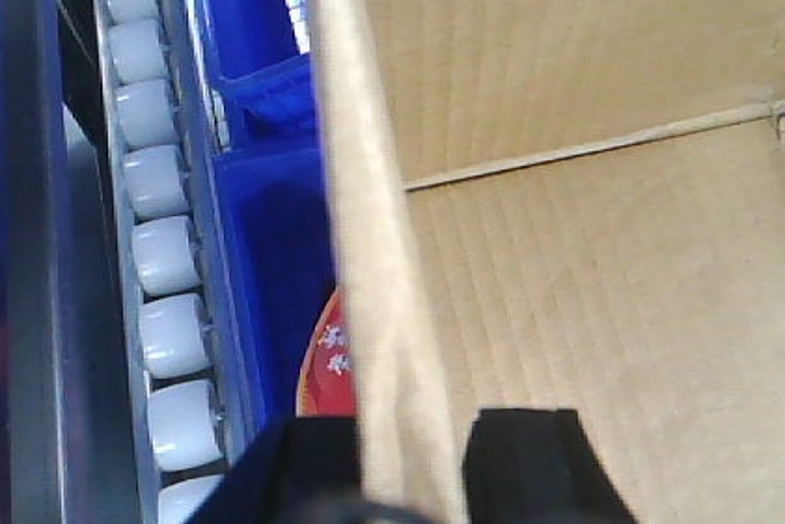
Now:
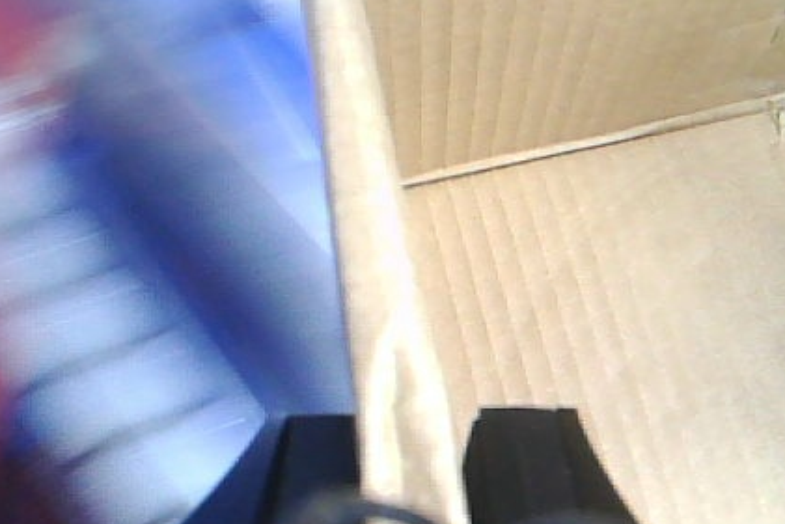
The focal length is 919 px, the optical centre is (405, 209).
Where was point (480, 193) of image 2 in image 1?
[480, 197]
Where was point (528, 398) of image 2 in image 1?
[527, 401]
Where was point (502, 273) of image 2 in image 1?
[501, 270]
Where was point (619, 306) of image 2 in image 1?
[619, 304]
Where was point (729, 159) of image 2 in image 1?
[729, 156]
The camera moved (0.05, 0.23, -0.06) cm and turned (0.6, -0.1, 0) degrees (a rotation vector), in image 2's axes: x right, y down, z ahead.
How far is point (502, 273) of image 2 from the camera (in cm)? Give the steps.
Match in image 1: (501, 270)
Lens distortion: small
With the camera's turn undone = (501, 270) rotated by (-0.6, 0.1, 0) degrees = (503, 280)
Disparity in y = 280 - 273 = 7 px, too small to triangulate
Depth: about 30.7 cm
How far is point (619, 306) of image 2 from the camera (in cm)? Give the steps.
Match in image 1: (619, 304)
Lens distortion: small
With the camera's turn undone = (619, 304) rotated by (-0.6, 0.1, 0) degrees = (621, 314)
Disparity in y = 314 - 306 = 8 px, too small to triangulate
Depth: about 30.2 cm
